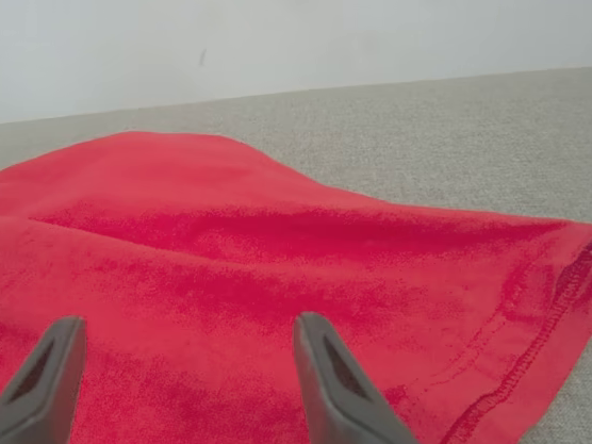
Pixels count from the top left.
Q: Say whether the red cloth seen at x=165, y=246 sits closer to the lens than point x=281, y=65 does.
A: Yes.
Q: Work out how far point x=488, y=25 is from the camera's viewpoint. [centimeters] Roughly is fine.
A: The camera is 62 centimeters from point x=488, y=25.
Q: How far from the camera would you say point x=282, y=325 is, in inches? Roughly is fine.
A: About 8 inches from the camera.
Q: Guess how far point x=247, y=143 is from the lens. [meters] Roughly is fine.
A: Approximately 0.36 meters.
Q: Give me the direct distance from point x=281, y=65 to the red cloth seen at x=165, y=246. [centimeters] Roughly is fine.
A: That's roughly 43 centimeters.
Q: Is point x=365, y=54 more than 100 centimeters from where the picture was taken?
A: No.
